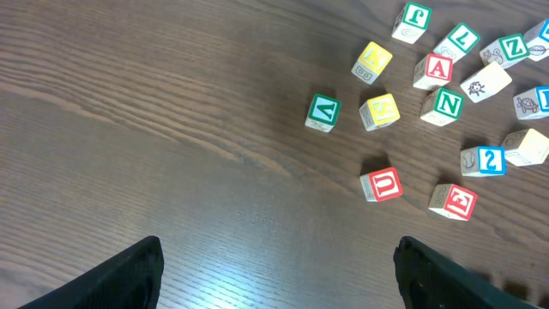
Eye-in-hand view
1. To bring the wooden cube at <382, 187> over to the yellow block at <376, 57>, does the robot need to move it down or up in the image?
up
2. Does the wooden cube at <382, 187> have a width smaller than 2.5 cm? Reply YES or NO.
NO
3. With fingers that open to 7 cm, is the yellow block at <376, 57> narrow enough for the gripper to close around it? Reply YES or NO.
YES
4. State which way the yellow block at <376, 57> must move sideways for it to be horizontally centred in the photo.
left
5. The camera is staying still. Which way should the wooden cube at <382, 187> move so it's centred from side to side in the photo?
left
